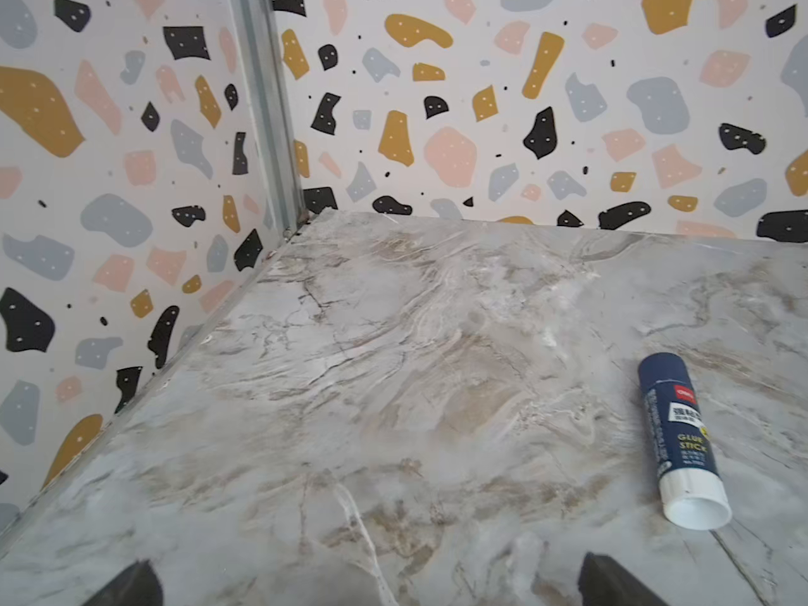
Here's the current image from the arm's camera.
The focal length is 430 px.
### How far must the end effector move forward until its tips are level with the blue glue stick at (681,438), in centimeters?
10.8 centimeters.

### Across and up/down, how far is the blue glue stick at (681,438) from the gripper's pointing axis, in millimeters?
158 millimeters right, 46 millimeters down.

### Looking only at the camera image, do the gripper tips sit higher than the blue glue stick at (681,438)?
No.

